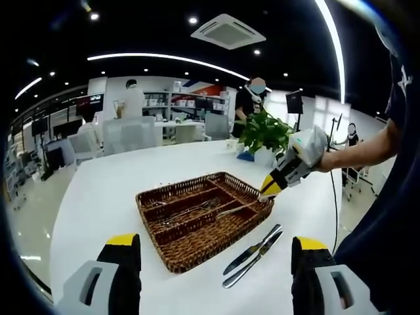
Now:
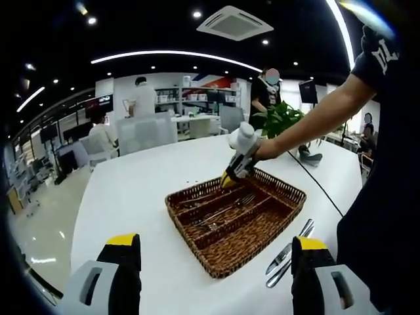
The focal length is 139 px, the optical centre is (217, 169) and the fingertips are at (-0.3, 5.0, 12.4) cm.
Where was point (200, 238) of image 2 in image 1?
[160, 233]
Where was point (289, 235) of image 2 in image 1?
[253, 238]
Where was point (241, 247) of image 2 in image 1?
[201, 245]
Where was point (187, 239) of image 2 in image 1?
[150, 234]
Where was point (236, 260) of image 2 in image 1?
[193, 258]
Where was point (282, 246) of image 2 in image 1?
[244, 249]
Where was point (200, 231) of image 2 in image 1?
[163, 228]
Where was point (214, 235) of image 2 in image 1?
[175, 232]
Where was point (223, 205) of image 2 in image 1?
[190, 206]
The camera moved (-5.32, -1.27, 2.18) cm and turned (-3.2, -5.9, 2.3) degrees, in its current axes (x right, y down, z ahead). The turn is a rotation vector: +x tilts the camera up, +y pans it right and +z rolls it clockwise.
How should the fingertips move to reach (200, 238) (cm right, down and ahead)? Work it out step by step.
In image 1: (160, 233)
Lens distortion: too large to triangulate
Depth by eye ≈ 24.8 cm
Right of the camera ≈ -3.4 cm
Down from the camera ≈ 13.5 cm
From the fingertips = (right, down, depth) − fingertips = (-3.4, 13.5, 24.8) − (-0.3, 5.0, 12.4) = (-3.1, 8.5, 12.4) cm
Would the fingertips close on that exact spot? no
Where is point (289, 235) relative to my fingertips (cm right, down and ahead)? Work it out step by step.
In image 1: (253, 238)
Lens distortion: too large to triangulate
Depth by eye ≈ 28.6 cm
Right of the camera ≈ 18.0 cm
Down from the camera ≈ 16.3 cm
From the fingertips = (right, down, depth) − fingertips = (18.0, 16.3, 28.6) − (-0.3, 5.0, 12.4) = (18.3, 11.3, 16.2) cm
Would the fingertips close on that exact spot? no
